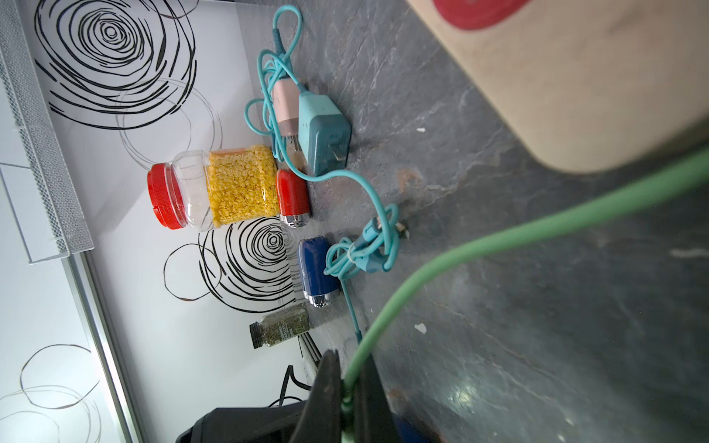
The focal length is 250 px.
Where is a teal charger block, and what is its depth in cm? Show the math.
Pixel: (323, 125)
Edge pixels: (323, 173), (325, 95)
Span in the image = √((325 − 323)² + (173 − 95)²) = 78 px
Real span ≈ 5.5 cm
Depth = focal length × real span / span in the image = 250 × 5.5 / 78 = 17.6 cm
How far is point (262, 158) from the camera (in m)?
0.453
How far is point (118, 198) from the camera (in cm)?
51.5
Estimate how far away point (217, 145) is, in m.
0.581
